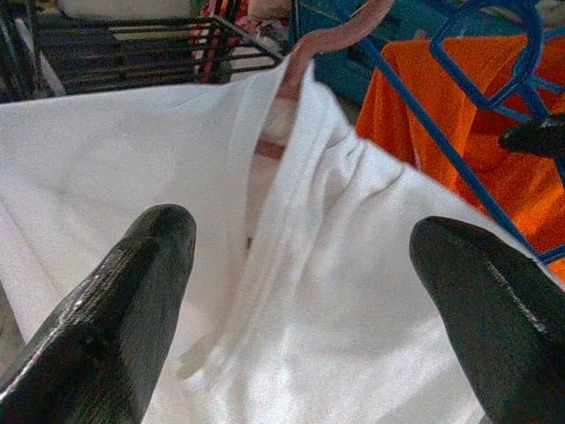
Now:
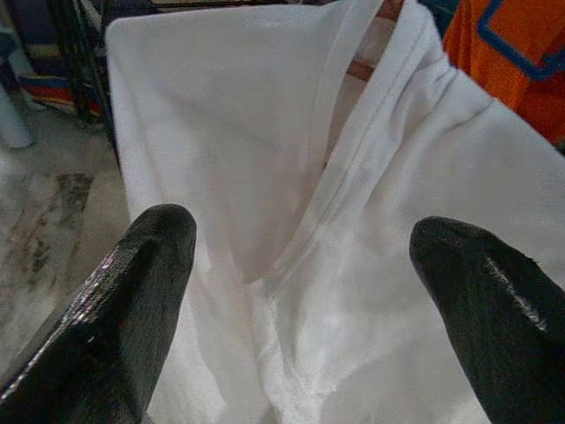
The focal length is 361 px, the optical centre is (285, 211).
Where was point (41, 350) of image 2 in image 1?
on the gripper
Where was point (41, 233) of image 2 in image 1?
out of view
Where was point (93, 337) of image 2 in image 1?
on the gripper
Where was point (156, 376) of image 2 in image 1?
on the gripper
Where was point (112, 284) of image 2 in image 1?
on the gripper
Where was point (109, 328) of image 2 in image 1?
on the gripper
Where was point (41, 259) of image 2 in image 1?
out of view
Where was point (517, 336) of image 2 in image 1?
on the gripper
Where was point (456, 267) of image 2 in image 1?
on the gripper
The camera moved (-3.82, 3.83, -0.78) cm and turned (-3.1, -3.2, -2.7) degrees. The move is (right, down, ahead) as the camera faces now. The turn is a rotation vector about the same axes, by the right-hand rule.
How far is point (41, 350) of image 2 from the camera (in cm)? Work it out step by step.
In image 1: it moves with the camera, so can't triangulate
Estimated depth: about 5.5 cm
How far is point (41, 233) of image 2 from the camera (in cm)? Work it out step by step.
In image 1: out of view, so can't triangulate
Estimated depth: about 97.9 cm
